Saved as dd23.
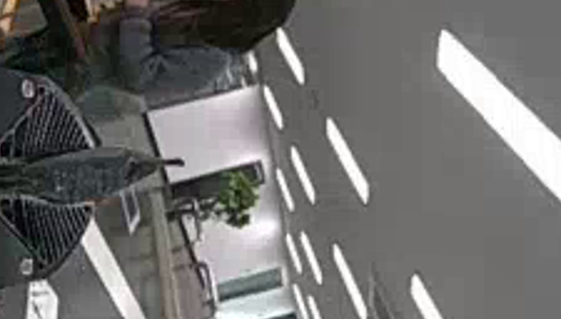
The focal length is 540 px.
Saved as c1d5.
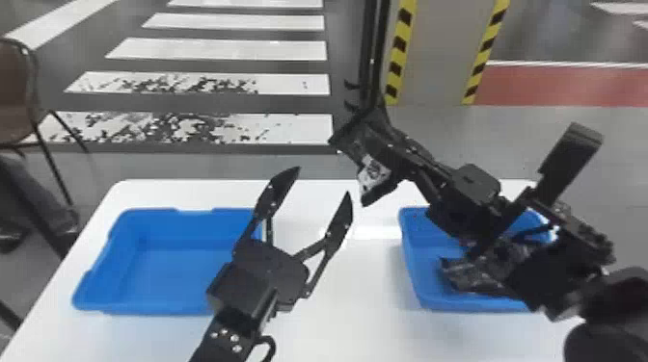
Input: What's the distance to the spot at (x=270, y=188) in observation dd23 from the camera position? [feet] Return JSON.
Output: {"answer_ft": 32.4}
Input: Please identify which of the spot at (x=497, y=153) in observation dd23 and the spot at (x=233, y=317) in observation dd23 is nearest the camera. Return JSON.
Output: {"answer": "spot at (x=497, y=153) in observation dd23"}
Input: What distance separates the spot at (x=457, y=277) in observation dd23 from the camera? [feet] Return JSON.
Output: {"answer_ft": 13.2}
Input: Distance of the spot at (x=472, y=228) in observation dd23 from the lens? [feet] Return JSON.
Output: {"answer_ft": 11.7}
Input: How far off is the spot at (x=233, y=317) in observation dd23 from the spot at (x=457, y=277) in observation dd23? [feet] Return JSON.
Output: {"answer_ft": 21.2}
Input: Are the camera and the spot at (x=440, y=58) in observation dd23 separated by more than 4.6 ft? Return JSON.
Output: {"answer": true}
